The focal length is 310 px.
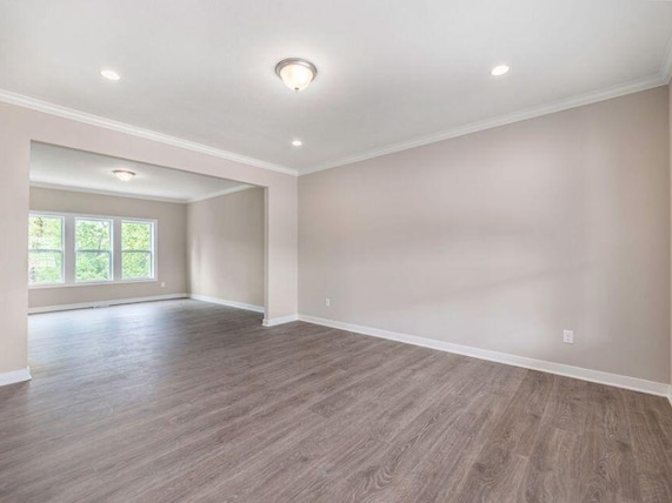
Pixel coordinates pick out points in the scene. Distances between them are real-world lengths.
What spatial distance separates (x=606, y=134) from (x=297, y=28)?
2915mm

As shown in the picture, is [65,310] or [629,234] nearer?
[629,234]

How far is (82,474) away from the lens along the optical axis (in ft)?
5.67

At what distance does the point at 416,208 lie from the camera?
4.17 m

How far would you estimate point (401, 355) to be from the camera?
3.72m

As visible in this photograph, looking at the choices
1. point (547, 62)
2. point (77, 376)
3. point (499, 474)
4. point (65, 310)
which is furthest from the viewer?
point (65, 310)

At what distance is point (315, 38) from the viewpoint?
85.6 inches

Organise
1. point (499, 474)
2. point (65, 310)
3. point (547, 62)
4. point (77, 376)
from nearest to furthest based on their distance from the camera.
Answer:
point (499, 474) → point (547, 62) → point (77, 376) → point (65, 310)

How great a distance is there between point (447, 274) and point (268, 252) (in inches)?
114

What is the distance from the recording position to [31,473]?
1736mm

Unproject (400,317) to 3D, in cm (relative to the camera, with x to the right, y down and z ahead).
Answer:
(89, 92, 431)

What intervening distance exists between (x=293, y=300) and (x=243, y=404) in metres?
3.12

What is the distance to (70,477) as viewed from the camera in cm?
170

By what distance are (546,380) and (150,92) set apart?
463 cm

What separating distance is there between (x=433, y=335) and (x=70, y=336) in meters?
5.21

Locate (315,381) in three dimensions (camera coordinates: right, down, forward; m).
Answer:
(-0.19, 1.25, 2.98)

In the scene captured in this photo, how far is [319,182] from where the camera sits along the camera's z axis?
17.6ft

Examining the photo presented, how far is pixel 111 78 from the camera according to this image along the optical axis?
267cm

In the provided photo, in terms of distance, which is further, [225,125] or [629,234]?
[225,125]

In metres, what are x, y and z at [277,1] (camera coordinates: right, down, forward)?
(-0.35, -1.49, 1.86)

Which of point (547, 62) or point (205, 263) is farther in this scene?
point (205, 263)

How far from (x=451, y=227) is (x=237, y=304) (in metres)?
5.13

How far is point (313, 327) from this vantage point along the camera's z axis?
5094 millimetres
